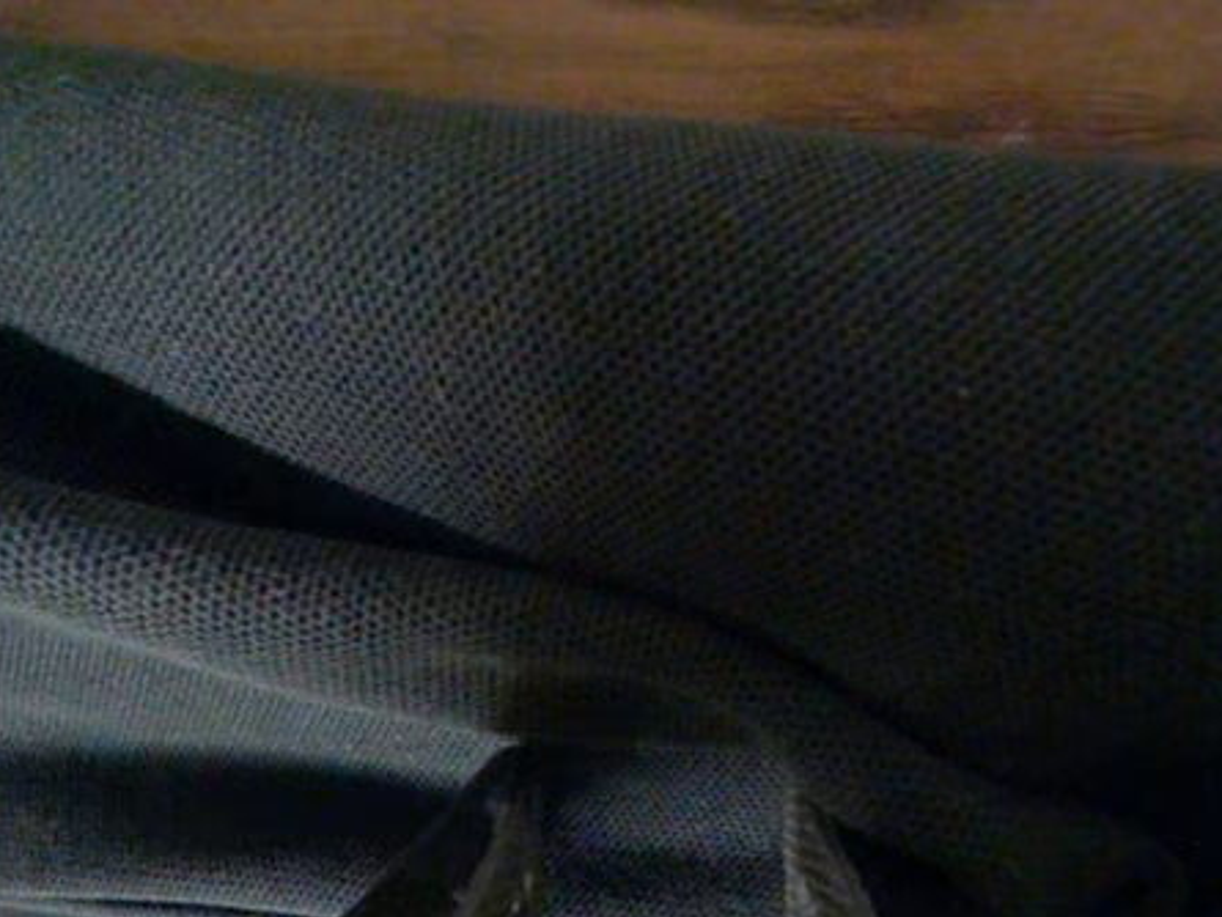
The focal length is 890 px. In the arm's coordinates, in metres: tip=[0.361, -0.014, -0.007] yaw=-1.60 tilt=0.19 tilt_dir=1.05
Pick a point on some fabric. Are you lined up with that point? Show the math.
Fabric: at (937, 484)
Going straight down, the gripper lands at: (663, 817)
Gap right in the picture ~ 0.023 m
Gap up in the picture ~ 0.043 m
Picture right, in the arm's axes = (cos(yaw), sin(yaw)) = (cos(-1.60), sin(-1.60)) = (-0.029, -1.000)
Picture up, in the arm's axes = (-sin(yaw), cos(yaw)) = (1.000, -0.029)
Move = gap right * picture right + gap up * picture up = 0.023 * (-0.029, -1.000) + 0.043 * (1.000, -0.029) = (0.042, -0.024) m
New position = tip + move = (0.361, -0.014) + (0.042, -0.024) = (0.403, -0.038) m
Distance to move = sqrt(0.042**2 + (-0.024)**2) = 0.048 m
Lined up (within 0.02 m)? 0.048 >= 0.02, so no
